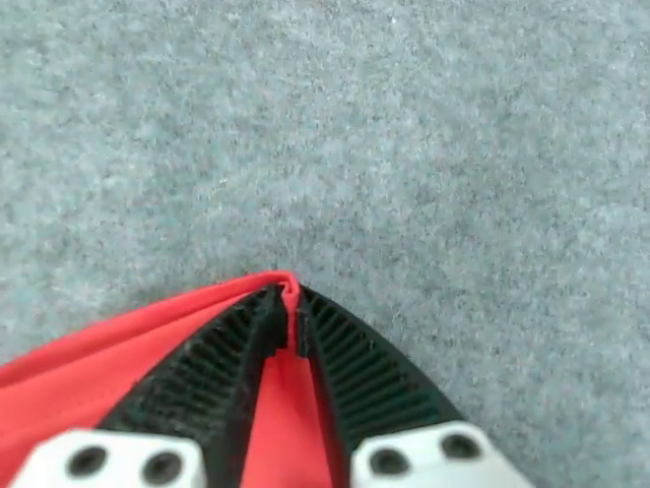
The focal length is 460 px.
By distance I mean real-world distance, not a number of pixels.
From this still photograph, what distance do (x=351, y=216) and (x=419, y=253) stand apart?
0.030 meters

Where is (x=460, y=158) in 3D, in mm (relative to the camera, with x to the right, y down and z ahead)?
(57, -32, 185)

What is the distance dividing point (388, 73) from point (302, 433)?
0.139 m

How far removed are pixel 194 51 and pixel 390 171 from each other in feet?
0.289

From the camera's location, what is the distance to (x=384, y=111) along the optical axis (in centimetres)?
18.4

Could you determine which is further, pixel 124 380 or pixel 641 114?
pixel 641 114

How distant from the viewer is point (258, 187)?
0.171m

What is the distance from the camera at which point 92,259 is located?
0.158m

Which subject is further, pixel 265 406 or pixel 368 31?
pixel 368 31

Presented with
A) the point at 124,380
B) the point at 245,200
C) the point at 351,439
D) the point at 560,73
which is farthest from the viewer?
the point at 560,73

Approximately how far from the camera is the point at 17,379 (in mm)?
137

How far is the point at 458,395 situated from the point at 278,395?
0.067m

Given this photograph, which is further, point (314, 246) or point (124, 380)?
point (314, 246)

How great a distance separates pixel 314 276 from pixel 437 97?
0.090 metres

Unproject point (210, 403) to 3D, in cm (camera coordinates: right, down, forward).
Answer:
(-2.1, 3.2, 8.9)

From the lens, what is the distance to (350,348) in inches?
4.28

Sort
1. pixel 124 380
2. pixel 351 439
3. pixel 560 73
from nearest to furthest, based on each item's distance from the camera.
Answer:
pixel 351 439 < pixel 124 380 < pixel 560 73

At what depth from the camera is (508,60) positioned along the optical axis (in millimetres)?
197

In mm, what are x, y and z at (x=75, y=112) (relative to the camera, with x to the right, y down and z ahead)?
(-88, -45, 167)

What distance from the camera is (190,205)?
16.6cm

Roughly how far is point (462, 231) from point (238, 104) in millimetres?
99

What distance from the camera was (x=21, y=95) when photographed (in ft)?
0.545

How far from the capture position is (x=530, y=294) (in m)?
0.179
